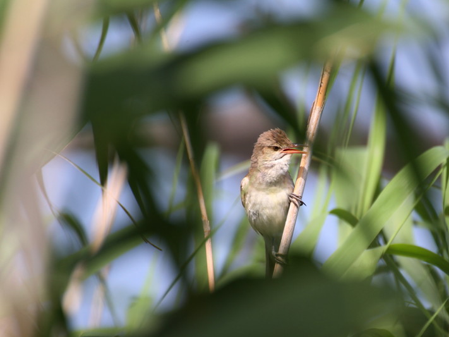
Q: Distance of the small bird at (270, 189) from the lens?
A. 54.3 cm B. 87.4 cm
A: B.
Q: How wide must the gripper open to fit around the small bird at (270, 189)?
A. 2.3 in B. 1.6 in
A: A.
